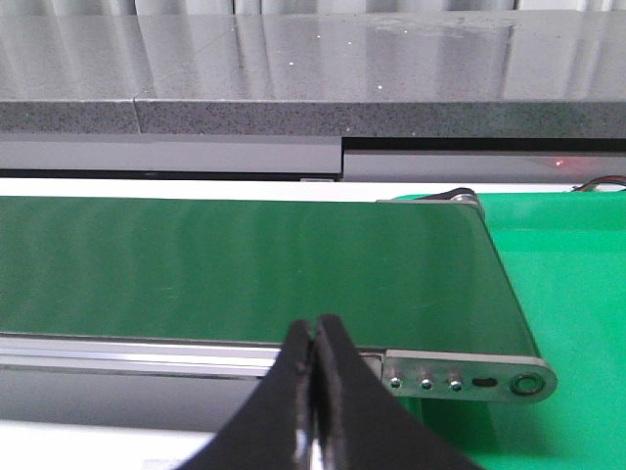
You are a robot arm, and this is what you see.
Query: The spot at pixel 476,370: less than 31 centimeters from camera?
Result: Yes.
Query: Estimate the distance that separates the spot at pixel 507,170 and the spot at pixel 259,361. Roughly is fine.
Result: About 41 centimeters.
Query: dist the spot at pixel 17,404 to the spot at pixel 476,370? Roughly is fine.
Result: About 26 centimeters.
